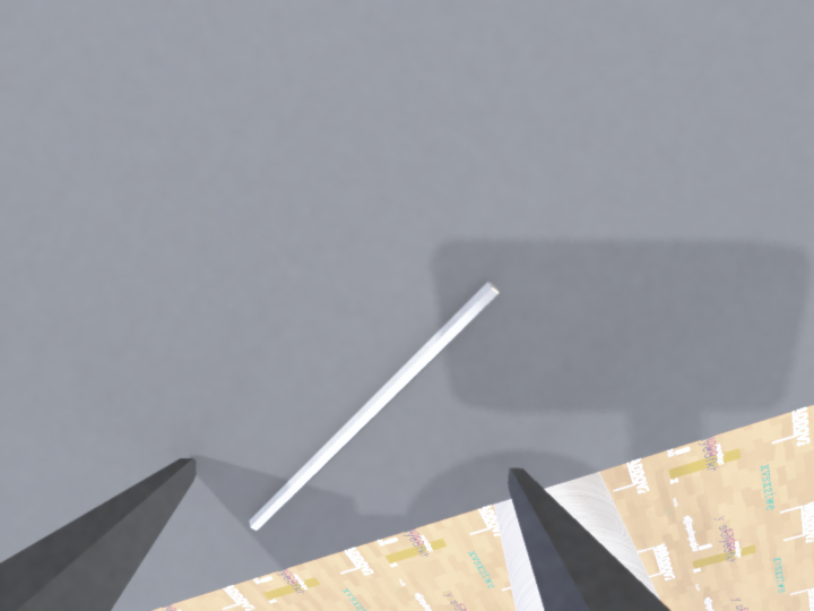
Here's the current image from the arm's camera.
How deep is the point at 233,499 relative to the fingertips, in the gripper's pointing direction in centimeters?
Approximately 0.5 cm.
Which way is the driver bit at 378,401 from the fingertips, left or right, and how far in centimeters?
0.6 cm to the right.
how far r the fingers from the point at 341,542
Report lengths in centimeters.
Approximately 2.8 cm.
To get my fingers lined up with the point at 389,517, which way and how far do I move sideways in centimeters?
0.8 cm to the right.
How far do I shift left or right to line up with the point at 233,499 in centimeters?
2.9 cm to the left.
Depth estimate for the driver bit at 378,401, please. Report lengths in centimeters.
Approximately 10.2 cm.
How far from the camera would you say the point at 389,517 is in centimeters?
Approximately 12.2 cm.
